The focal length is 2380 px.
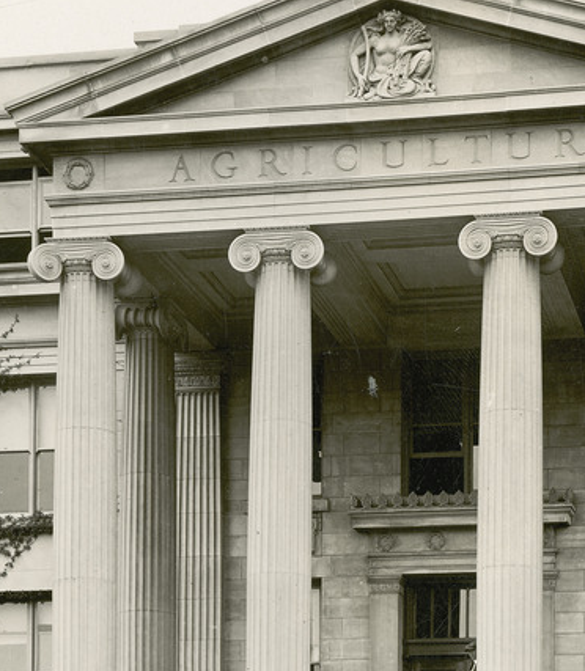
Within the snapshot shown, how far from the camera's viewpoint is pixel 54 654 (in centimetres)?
3420

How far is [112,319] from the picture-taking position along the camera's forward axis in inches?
1392

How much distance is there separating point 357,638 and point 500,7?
11.4m

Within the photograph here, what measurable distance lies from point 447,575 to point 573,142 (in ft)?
28.8

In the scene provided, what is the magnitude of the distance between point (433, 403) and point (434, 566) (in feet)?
9.47

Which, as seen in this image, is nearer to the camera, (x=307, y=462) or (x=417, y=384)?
(x=307, y=462)

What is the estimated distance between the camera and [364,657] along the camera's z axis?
3933 cm

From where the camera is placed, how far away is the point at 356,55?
114 feet

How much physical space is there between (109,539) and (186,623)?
201 inches

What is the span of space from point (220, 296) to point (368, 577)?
17.3 feet

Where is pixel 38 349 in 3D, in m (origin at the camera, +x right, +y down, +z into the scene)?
(-4.52, 0.25, 42.54)

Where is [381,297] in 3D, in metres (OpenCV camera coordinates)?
(1.47, -0.63, 39.41)

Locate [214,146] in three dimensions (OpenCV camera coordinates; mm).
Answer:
(-1150, -2789, 35229)

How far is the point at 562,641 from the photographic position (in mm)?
38307

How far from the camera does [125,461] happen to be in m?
37.9

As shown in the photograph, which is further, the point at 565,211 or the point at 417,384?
the point at 417,384

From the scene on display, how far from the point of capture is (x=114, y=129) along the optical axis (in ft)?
116

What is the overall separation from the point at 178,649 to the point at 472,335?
7152mm

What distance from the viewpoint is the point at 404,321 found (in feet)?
132

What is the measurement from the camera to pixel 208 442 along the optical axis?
39457 millimetres
